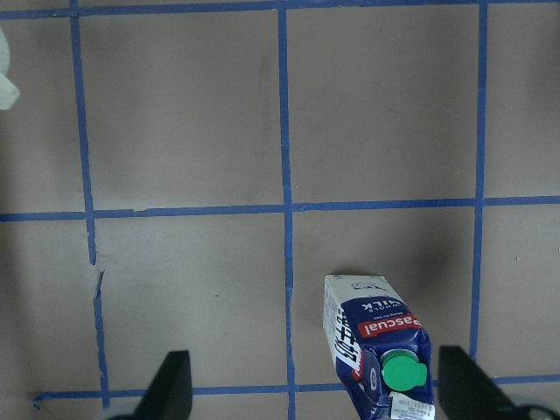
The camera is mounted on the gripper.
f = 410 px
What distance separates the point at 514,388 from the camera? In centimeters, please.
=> 53.8 cm
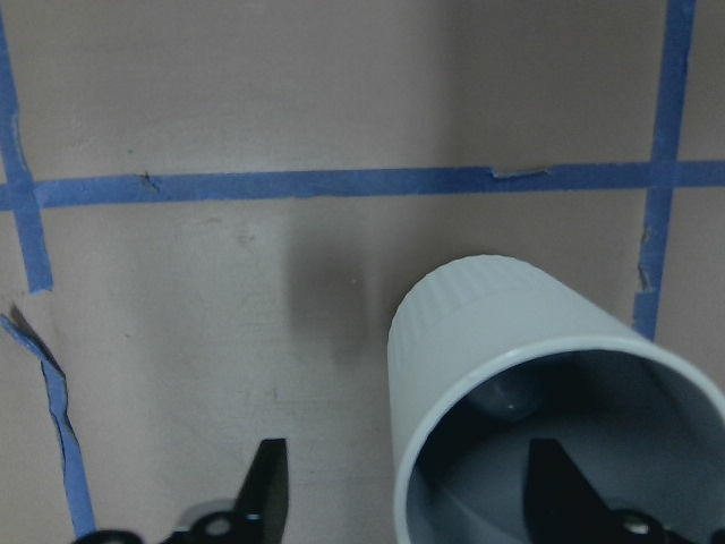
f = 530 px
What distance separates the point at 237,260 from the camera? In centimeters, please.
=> 20.3 cm
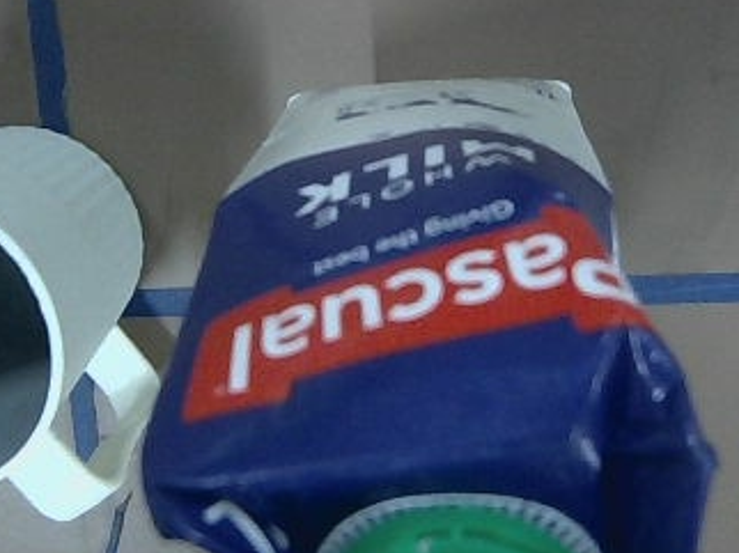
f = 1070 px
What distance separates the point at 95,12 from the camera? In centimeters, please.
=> 32.6 cm
